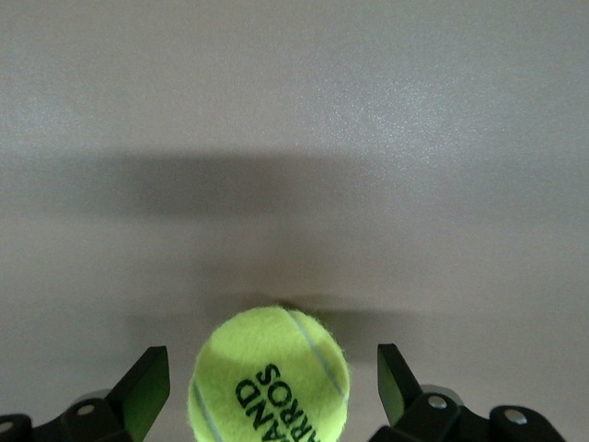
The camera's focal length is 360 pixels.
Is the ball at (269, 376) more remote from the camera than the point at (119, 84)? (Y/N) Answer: N
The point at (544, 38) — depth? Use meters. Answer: The camera is 0.146 m from the point at (544, 38).
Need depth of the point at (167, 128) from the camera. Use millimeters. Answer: Looks like 159 mm.
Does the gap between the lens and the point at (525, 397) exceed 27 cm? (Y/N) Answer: N
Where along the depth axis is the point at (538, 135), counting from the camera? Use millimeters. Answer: Close to 154 mm.
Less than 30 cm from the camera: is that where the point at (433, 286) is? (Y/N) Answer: Y
